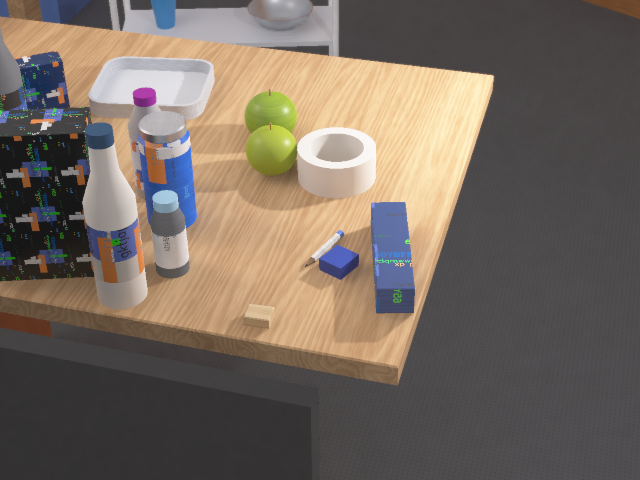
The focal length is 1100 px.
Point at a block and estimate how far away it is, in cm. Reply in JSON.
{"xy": [339, 262], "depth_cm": 136.2}
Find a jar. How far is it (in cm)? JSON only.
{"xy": [167, 161], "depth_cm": 137.6}
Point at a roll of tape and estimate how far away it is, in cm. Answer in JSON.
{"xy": [336, 173], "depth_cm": 148.4}
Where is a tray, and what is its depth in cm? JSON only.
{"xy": [162, 74], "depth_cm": 179.8}
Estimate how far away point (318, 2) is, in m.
3.912
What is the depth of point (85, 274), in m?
1.368
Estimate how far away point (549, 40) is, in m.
3.651
